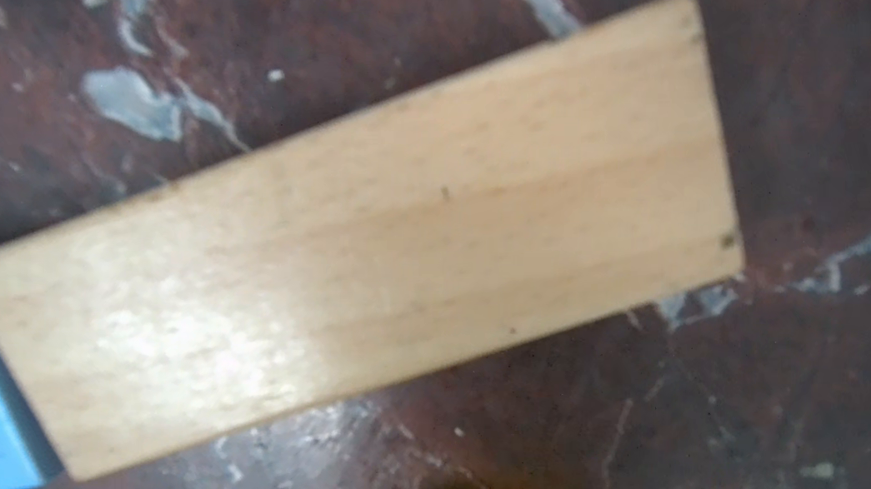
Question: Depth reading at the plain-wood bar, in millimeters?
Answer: 65 mm, roughly.

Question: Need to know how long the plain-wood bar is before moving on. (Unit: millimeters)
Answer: Somewhere around 89 mm.

